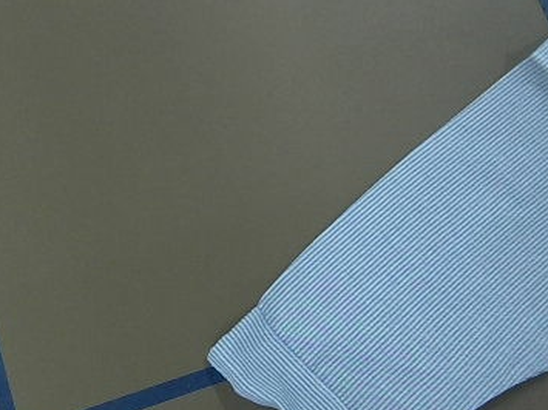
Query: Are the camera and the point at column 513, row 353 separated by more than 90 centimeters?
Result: No
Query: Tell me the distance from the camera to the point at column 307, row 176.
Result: 44.0 centimeters
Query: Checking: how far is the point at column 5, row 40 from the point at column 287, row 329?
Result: 24.5 centimeters
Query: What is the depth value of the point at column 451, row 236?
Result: 44.5 centimeters
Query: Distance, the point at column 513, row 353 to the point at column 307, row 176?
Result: 15.5 centimeters
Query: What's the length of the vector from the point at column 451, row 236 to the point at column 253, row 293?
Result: 12.4 centimeters
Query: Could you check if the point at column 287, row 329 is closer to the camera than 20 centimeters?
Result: No
